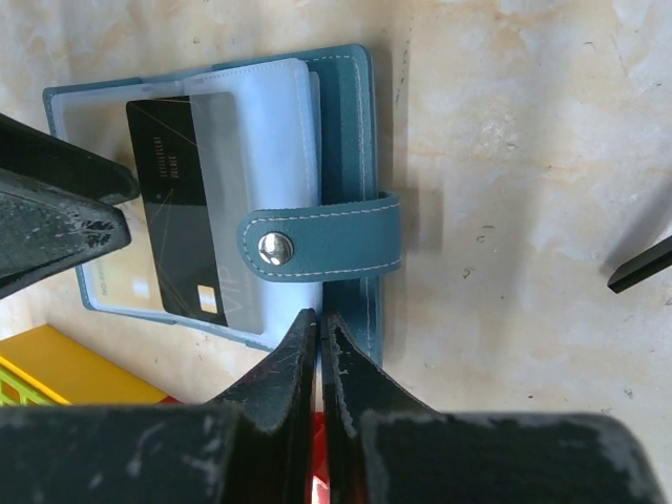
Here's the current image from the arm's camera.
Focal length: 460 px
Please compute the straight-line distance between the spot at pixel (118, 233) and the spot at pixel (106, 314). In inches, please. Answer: It's about 4 in.
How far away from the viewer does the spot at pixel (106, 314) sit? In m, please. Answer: Around 0.23 m.
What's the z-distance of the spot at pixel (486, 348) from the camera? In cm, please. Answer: About 14 cm from the camera.
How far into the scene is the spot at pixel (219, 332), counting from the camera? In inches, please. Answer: The spot at pixel (219, 332) sits about 7 in away.
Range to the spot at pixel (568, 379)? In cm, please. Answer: Approximately 13 cm.
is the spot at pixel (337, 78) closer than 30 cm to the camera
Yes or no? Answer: yes
